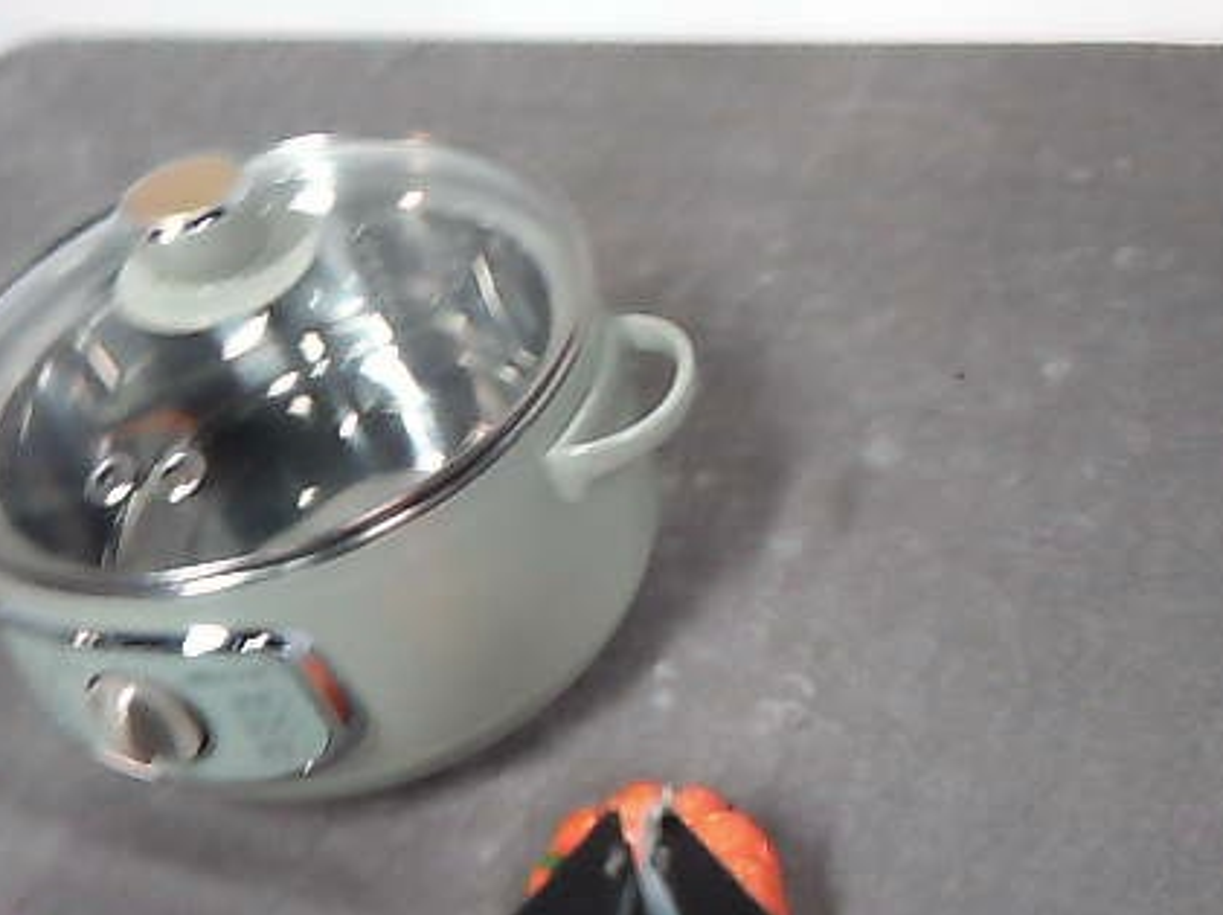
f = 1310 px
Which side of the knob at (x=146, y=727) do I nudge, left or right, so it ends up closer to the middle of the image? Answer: left
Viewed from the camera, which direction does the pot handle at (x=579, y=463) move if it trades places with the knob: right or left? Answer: left
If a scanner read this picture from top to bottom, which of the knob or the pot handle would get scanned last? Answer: the knob
